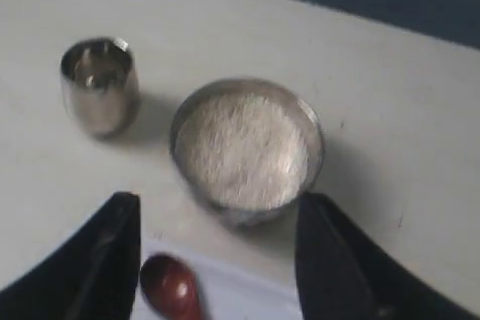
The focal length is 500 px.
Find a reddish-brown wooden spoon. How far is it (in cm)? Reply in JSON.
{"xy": [172, 290], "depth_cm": 41.1}
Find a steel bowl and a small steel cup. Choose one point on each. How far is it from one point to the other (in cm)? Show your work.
Steel bowl: at (246, 149), depth ~ 46.9 cm
Small steel cup: at (99, 84), depth ~ 48.8 cm
Offset across the image ~ 15.7 cm
Depth offset = 48.8 - 46.9 = 1.9 cm
Straight-line distance = sqrt(offset across the image**2 + depth offset**2) = sqrt(15.7**2 + 1.9**2) = 15.8 cm
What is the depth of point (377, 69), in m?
0.601
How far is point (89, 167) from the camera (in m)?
0.494
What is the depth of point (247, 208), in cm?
42.4
